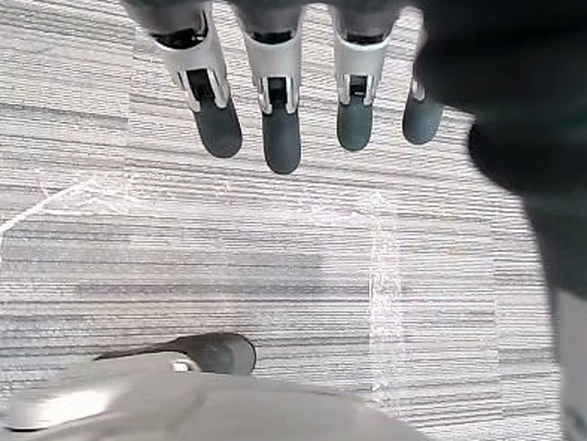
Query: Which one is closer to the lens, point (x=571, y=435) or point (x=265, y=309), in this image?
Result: point (x=571, y=435)
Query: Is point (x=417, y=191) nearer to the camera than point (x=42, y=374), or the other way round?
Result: point (x=42, y=374)
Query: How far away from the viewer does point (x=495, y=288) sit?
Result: roughly 65.5 centimetres
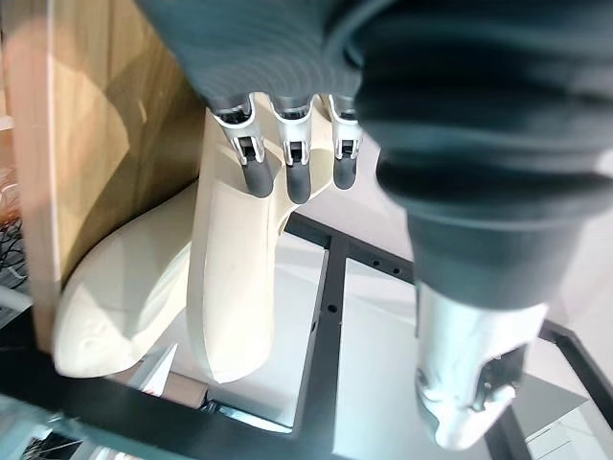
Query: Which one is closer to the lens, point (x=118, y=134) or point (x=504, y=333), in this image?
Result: point (x=504, y=333)
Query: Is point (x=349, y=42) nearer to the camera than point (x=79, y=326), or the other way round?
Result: point (x=349, y=42)
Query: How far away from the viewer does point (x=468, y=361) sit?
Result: roughly 6.3 centimetres
